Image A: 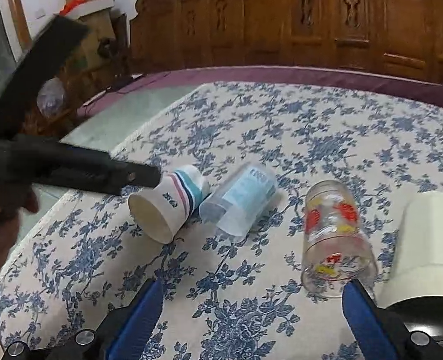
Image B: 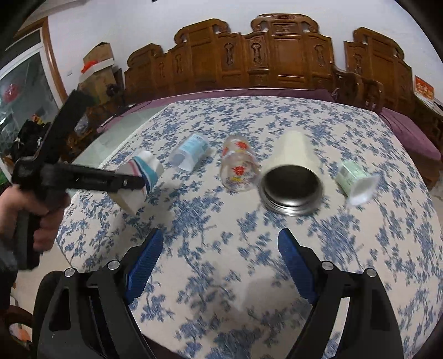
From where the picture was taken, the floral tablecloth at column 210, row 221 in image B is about 10.2 in away.
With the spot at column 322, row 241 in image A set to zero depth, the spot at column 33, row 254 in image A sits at 6.2 in.
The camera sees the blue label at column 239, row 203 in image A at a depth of 10.5 in.
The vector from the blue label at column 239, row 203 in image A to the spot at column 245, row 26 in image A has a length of 52.6 in.
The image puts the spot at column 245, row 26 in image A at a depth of 50.4 in.
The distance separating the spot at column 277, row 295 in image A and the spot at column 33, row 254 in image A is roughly 15.5 in.
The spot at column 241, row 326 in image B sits 5.7 in from the camera.
